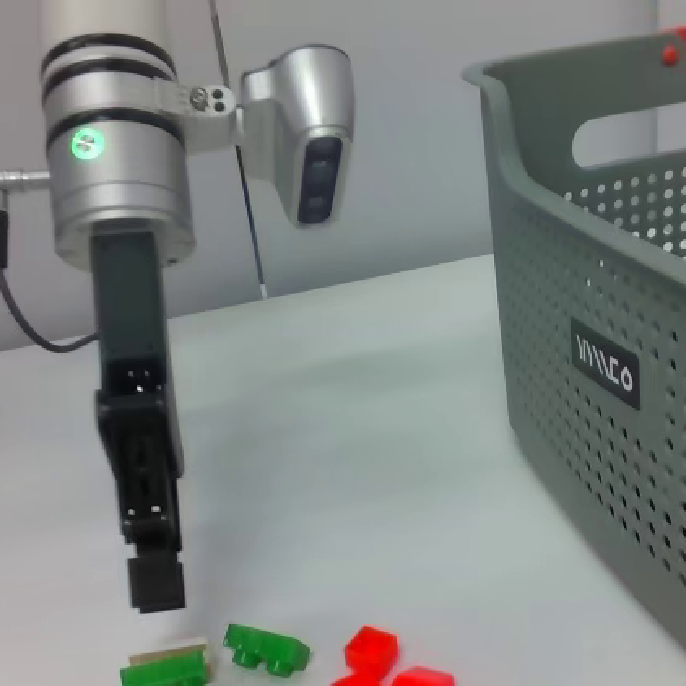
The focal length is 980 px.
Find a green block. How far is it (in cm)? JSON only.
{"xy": [256, 646], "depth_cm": 39.0}
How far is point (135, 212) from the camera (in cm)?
38.3
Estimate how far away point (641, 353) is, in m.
0.343
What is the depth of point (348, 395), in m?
0.605
